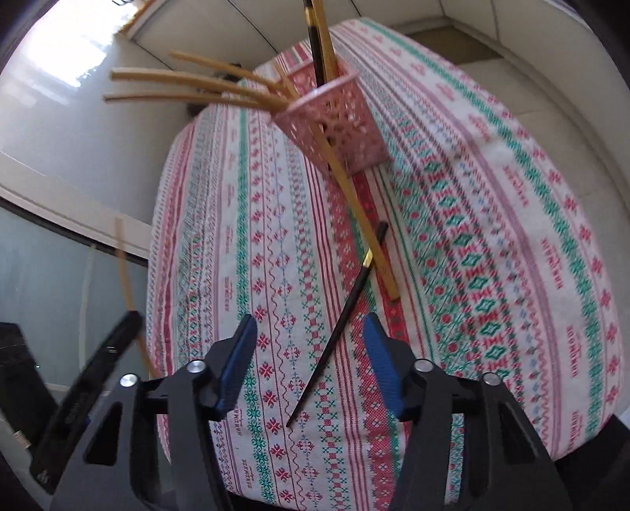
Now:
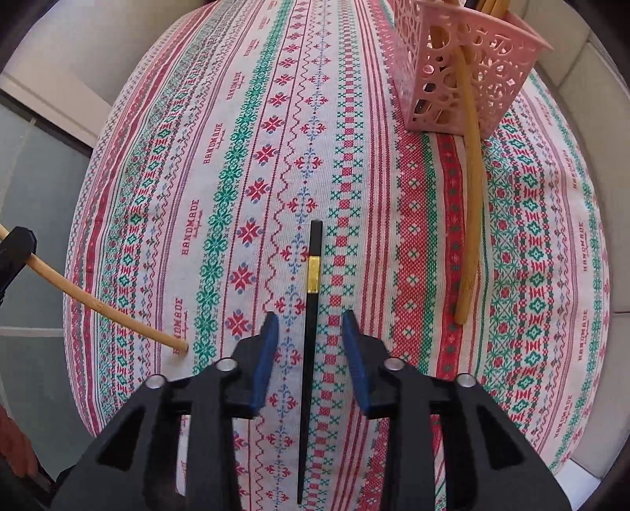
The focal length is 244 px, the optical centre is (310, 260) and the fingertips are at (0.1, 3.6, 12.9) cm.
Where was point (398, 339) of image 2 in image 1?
[354, 322]
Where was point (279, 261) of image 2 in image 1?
[277, 297]
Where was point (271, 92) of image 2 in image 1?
[251, 193]
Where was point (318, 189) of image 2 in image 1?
[288, 248]
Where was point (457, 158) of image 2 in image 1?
[368, 185]
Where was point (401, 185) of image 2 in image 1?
[333, 225]
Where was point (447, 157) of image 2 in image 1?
[361, 188]
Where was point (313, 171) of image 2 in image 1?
[284, 238]
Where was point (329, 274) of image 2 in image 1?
[304, 295]
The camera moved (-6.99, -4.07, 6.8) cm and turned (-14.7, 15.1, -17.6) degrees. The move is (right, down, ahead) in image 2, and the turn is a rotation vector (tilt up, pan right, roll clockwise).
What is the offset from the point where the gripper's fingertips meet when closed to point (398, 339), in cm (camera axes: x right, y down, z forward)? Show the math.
Match in image 1: (354, 322)
Lens distortion: small
With the camera's turn undone = (354, 322) rotated by (14.7, -15.1, 17.6) degrees = (279, 259)
Shift in x = 279 - 398 = -119 px
Pixels from centre = 279 - 310 = -31 px
Depth = (focal length * move right - pixels from centre * move ahead) / shift = (244 * (-6.99) - (-31) * 6.8) / (-119) = (-1705.56 - (-210.8)) / (-119) = -1494.76 / (-119) = 12.6 cm
Right of the camera: about 5.0 cm
Down from the camera: about 4.5 cm
Offset = (right, down, depth) - fingertips = (5.0, 4.5, 12.6) - (0.1, 3.6, 12.9) = (4.9, 0.9, -0.3) cm
Between the fingers? maybe
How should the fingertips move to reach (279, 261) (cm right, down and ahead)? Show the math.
Match in image 1: (277, 297)
Lens distortion: small
With the camera's turn undone = (277, 297) rotated by (14.7, -15.1, 17.6) degrees = (207, 212)
Shift in x = 207 - 279 = -72 px
Pixels from centre = 207 - 310 = -103 px
Depth = (focal length * move right - pixels from centre * move ahead) / shift = (244 * (-6.99) - (-103) * 6.8) / (-72) = (-1705.56 - (-700.4)) / (-72) = -1005.16 / (-72) = 14.0 cm
Right of the camera = (x - centre x) * depth / focal length = (279 - 310) * 14.0 / 244 = -1.8 cm
Down from the camera = (y - centre y) * depth / focal length = (261 - 260) * 14.0 / 244 = 0.1 cm
Offset = (right, down, depth) - fingertips = (-1.8, 0.1, 14.0) - (0.1, 3.6, 12.9) = (-1.9, -3.5, 1.1) cm
Between the fingers? no
